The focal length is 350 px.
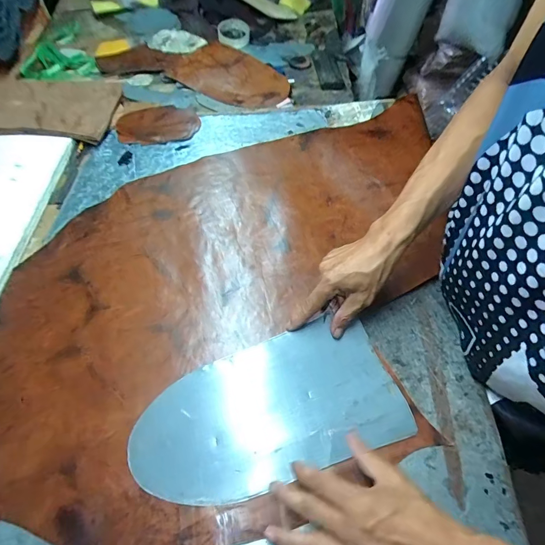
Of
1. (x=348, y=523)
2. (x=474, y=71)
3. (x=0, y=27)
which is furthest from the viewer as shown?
(x=474, y=71)

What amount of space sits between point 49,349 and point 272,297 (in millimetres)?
302

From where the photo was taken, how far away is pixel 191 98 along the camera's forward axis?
79.7 centimetres

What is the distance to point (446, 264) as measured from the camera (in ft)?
1.332

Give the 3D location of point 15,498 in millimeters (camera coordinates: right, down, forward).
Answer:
(-270, 237, 365)

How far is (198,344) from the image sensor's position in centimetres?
45.4

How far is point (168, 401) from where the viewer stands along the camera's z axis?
1.357 ft

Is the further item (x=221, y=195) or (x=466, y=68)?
(x=466, y=68)

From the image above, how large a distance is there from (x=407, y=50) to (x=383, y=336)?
2.175 metres

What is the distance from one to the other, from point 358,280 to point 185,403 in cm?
25.0

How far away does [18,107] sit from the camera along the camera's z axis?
688 millimetres

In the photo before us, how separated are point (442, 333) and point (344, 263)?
6.27 inches

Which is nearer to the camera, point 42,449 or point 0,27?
point 42,449

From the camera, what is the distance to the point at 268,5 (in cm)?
100.8

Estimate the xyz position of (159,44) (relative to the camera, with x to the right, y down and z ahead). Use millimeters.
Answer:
(-295, -595, 907)

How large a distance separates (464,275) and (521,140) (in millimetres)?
143

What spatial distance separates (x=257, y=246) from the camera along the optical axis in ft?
1.756

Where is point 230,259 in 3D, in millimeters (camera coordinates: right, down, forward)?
(-62, -19, 520)

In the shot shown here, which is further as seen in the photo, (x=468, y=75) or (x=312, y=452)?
(x=468, y=75)

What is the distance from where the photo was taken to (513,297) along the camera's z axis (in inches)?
11.72

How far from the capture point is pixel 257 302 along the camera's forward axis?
48.3cm

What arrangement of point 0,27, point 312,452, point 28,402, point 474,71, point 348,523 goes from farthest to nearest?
1. point 474,71
2. point 0,27
3. point 28,402
4. point 312,452
5. point 348,523

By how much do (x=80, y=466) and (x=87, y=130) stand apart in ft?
1.932
